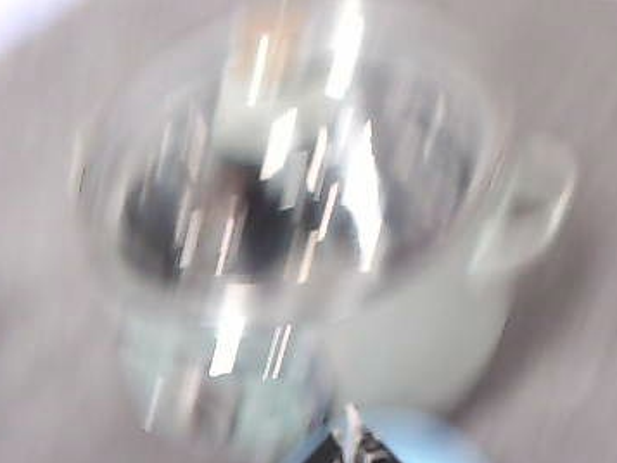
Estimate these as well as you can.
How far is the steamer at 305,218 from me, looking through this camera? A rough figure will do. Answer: Around 547 millimeters
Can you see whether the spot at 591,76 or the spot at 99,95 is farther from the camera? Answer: The spot at 99,95
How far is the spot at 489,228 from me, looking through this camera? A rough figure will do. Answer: Around 398 millimeters
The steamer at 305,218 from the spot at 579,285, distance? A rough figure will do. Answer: Around 194 millimeters
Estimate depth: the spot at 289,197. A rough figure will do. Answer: Around 539 millimeters
